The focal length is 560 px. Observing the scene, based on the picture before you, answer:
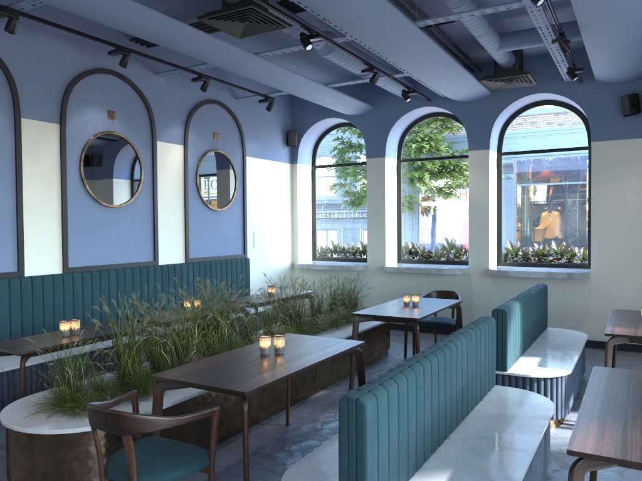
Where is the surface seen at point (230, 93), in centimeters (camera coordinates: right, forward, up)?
(-131, 806, 213)

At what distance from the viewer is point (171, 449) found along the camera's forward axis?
2.83 m

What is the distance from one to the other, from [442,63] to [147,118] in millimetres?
3516

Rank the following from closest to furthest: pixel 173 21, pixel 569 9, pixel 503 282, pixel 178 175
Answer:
pixel 173 21 → pixel 569 9 → pixel 178 175 → pixel 503 282

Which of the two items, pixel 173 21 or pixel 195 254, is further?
pixel 195 254

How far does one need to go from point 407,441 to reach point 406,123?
6.91 meters

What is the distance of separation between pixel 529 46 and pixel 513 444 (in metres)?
4.69

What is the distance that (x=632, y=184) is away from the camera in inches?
275

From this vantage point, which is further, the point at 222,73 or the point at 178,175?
the point at 222,73

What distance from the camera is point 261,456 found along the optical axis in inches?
154

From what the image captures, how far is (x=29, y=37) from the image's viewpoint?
213 inches

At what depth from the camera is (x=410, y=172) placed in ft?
29.4

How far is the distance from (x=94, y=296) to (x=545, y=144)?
6.28m

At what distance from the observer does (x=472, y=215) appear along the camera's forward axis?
26.2ft

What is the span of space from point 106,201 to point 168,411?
129 inches

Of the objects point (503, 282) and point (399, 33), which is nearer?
point (399, 33)

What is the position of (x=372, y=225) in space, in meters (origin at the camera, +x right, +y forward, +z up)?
(0.81, 8.77, 0.24)

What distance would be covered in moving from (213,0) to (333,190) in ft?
14.9

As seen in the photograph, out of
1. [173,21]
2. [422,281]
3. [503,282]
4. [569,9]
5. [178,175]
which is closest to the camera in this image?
[173,21]

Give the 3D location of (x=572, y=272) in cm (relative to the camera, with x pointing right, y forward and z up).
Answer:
(324, 715, -41)

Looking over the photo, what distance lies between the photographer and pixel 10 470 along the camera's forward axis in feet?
10.9

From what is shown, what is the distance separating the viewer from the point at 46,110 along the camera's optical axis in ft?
18.3

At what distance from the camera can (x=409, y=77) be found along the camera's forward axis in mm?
8402
